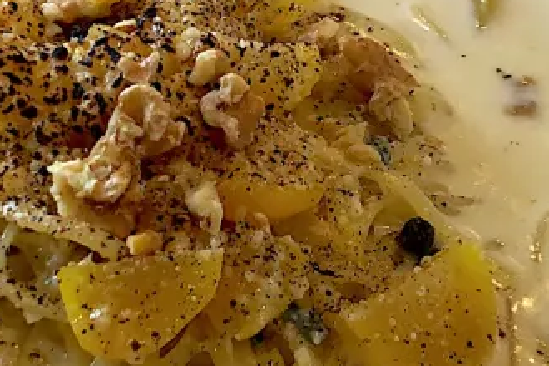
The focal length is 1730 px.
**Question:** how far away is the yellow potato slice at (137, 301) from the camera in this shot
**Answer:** The yellow potato slice at (137, 301) sits about 0.288 meters away.

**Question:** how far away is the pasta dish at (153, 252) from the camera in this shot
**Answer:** The pasta dish at (153, 252) sits about 0.291 meters away.

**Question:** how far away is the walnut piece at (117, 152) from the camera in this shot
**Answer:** The walnut piece at (117, 152) sits about 0.293 meters away.

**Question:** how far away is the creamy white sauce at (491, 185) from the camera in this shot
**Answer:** The creamy white sauce at (491, 185) sits about 0.331 meters away.

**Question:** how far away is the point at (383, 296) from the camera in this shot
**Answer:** The point at (383, 296) sits about 0.299 meters away.

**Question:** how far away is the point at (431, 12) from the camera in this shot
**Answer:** The point at (431, 12) sits about 0.363 meters away.

